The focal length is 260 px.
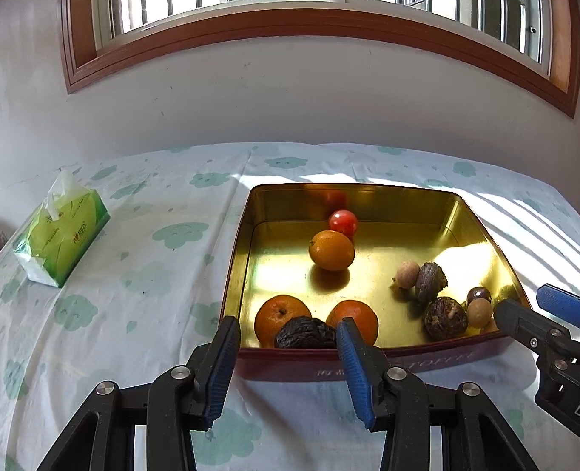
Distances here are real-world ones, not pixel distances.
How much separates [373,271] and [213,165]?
0.314 metres

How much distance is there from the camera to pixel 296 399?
0.490 feet

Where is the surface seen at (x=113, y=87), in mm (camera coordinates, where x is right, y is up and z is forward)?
(-473, 415, 504)

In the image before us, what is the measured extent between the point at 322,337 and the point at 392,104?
0.568m

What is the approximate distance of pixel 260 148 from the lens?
0.453 m

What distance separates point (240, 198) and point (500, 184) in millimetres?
492

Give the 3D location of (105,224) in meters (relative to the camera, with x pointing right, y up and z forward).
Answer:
(-0.262, 0.020, 0.305)

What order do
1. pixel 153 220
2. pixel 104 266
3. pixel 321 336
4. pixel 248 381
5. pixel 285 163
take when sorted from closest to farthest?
pixel 321 336
pixel 248 381
pixel 104 266
pixel 153 220
pixel 285 163

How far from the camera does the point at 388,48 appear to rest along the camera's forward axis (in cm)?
43.5

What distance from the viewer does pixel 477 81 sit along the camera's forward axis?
0.432 meters

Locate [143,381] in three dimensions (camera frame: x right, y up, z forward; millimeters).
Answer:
(-112, -109, 152)

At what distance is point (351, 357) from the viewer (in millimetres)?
89

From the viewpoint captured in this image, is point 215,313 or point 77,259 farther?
point 77,259

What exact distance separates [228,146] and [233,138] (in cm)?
15.5

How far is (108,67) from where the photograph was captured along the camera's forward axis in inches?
17.96

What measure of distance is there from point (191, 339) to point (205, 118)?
55.2 cm

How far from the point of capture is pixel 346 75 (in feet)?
1.601

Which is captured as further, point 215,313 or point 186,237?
point 186,237

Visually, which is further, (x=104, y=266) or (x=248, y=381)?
(x=104, y=266)

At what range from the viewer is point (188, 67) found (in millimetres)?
491

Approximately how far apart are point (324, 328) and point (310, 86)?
1.767 ft

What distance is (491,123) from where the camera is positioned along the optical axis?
490mm

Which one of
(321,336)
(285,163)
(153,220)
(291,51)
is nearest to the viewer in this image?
(321,336)
